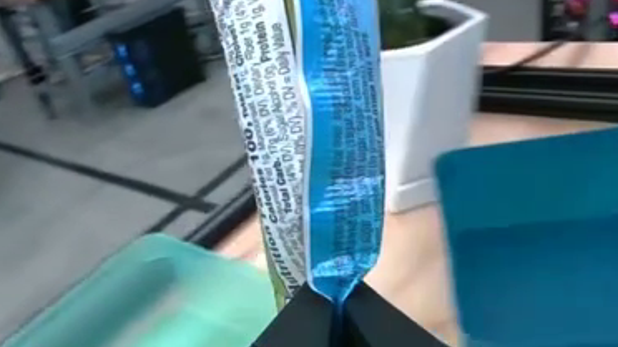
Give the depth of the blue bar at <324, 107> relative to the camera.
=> 0.10 m
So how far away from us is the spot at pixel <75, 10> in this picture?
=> 3.43 m
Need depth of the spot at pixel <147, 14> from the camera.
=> 3.38 m
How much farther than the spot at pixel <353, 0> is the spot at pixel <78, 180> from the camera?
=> 2.62 m
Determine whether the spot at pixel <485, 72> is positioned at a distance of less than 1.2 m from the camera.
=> Yes
